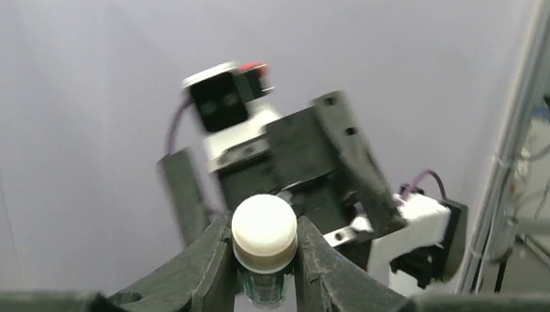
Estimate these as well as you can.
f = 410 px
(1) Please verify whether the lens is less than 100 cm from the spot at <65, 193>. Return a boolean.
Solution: True
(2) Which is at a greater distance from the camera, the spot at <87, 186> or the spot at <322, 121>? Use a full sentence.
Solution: Comparing the spot at <322, 121> and the spot at <87, 186>, the more distant object is the spot at <87, 186>.
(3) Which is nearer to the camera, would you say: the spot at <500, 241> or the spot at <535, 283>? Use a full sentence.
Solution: Between the spot at <500, 241> and the spot at <535, 283>, the one closer to the camera is the spot at <500, 241>.
